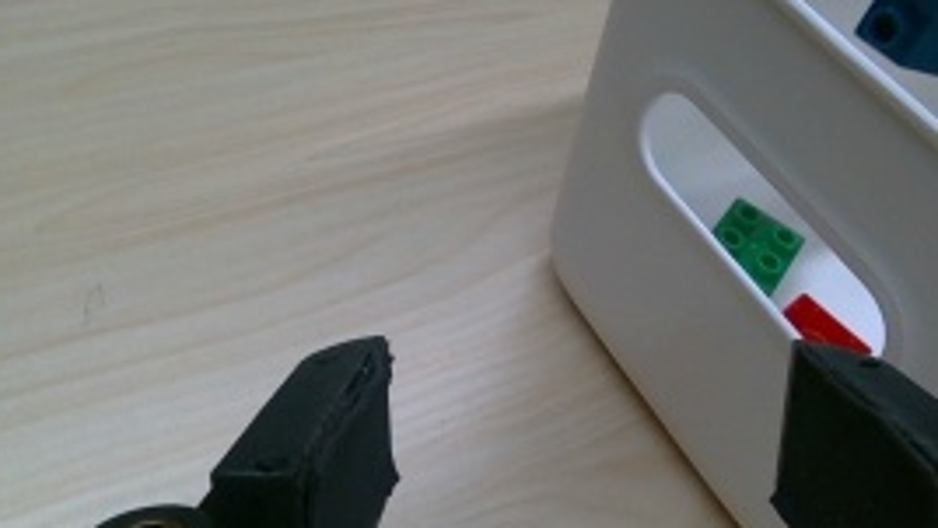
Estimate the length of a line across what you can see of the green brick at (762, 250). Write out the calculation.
Real size: about 3.2 cm
Endpoints: (718, 222), (789, 267)
Size in pixels = sqrt((789 - 718)^2 + (267 - 222)^2) = 84 px
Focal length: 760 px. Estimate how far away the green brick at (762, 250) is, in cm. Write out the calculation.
Distance = focal length * real size / size in pixels = 760 * 3.2 / 84 = 29.0 cm
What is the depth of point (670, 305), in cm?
22.2
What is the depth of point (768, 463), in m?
0.211
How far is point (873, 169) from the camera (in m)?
0.147
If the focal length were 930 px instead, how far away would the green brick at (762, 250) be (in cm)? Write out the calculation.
Distance = focal length * real size / size in pixels = 930 * 3.2 / 84 = 35.4 cm
